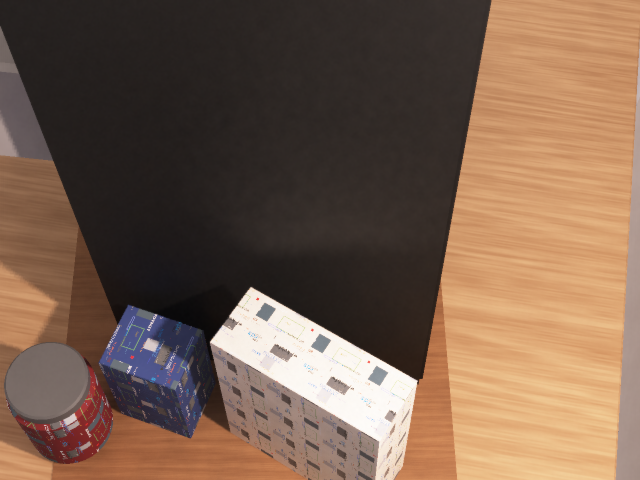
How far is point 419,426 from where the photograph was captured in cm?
107.4

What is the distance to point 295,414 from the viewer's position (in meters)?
0.911

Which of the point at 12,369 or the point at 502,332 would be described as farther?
the point at 502,332

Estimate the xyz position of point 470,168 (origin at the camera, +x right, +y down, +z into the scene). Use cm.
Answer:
(16.6, -7.9, 122.4)

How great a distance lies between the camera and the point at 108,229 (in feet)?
2.955

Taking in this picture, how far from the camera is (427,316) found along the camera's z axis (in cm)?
96.2

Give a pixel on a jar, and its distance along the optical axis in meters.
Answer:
(58,402), 0.965 meters

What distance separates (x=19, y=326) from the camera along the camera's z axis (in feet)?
3.718

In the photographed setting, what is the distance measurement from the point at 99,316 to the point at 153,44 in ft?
1.669

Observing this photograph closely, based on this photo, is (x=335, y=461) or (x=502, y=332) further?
(x=502, y=332)

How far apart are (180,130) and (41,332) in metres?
0.446

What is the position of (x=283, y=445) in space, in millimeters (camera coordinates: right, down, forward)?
(-33, 186, 1004)

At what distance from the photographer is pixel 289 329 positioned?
2.930 ft

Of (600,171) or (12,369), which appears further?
(600,171)

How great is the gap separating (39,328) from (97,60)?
1.621ft

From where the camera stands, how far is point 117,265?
0.955m

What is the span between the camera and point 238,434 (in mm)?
1062

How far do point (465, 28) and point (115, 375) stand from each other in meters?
0.504
